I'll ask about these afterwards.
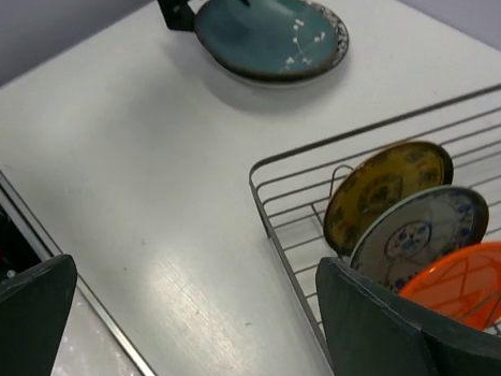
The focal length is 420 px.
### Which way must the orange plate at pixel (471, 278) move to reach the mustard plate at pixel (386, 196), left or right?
left

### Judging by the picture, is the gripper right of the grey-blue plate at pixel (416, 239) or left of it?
left

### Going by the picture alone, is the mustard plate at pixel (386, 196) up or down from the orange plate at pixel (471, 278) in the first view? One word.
up

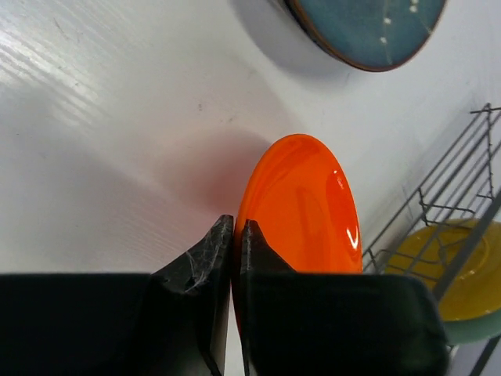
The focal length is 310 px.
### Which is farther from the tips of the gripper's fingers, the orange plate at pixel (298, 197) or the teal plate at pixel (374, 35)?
teal plate

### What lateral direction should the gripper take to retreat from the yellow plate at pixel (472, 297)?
left

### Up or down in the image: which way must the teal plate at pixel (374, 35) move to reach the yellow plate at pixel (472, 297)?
down

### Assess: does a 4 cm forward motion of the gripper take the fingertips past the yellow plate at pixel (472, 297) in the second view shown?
yes

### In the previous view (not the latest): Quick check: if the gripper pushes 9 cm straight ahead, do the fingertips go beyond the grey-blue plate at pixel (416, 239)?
no

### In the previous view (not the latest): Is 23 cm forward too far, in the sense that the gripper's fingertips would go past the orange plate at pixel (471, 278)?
yes

